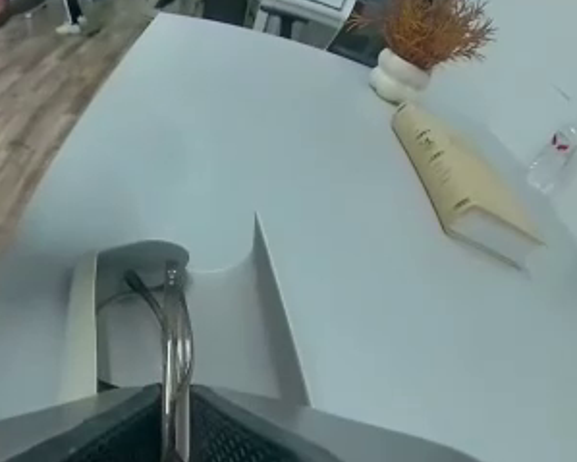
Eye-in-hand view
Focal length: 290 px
deeper of the spot at column 317, row 184 and the tabletop at pixel column 369, row 163: tabletop at pixel column 369, row 163
range the spot at column 101, row 273 to the spot at column 137, row 109 (mm): 189
range to the spot at column 137, row 109 (mm): 241
nearest pick (the spot at column 51, row 51, the spot at column 427, row 86): spot at column 427, row 86
